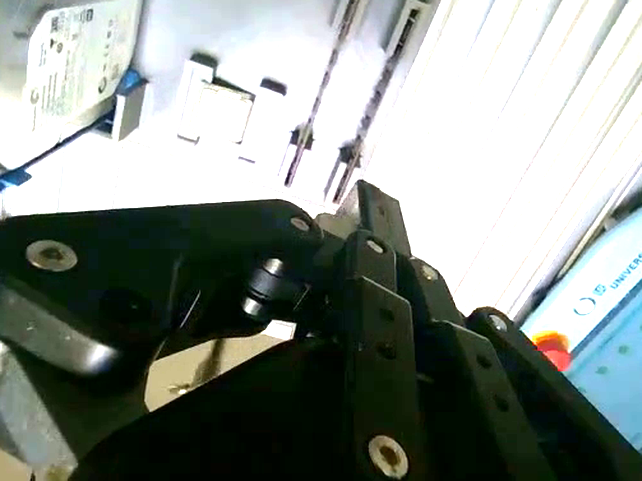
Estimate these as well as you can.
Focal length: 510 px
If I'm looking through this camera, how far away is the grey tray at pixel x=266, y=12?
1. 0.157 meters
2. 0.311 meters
2
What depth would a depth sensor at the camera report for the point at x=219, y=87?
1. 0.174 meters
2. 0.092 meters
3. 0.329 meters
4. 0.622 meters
3
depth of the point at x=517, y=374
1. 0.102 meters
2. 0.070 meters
1
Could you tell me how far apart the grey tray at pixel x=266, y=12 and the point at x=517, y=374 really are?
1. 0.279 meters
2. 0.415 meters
1
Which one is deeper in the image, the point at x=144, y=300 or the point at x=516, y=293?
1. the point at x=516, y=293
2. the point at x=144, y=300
1
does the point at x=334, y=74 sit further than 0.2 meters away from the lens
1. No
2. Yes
2
